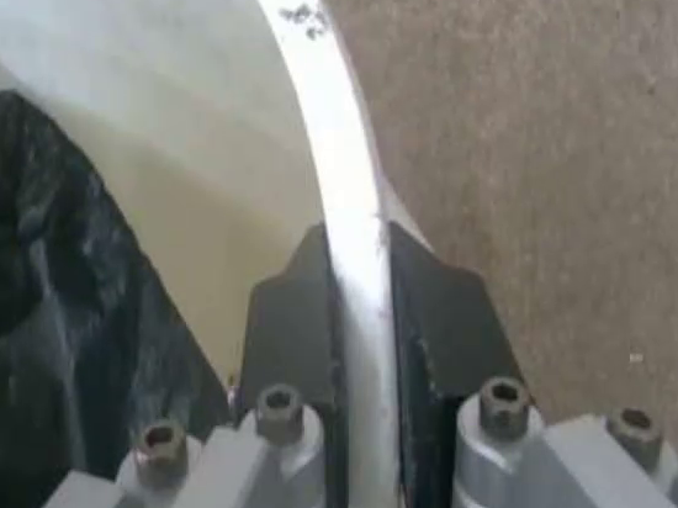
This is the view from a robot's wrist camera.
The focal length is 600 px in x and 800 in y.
closest to lens, pixel 593,264 or pixel 437,96:
pixel 593,264
pixel 340,5 farther than pixel 594,101 by:
8.5 cm
pixel 669,258 observed depth:
32.6 cm
